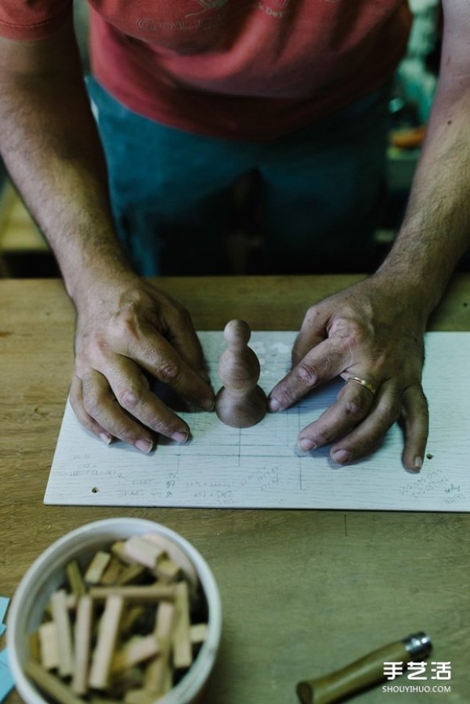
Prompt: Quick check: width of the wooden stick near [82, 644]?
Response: 12 mm

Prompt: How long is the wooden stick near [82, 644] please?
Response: 71 mm

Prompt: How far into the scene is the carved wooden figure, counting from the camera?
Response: 808 mm

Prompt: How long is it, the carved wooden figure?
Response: 106 mm

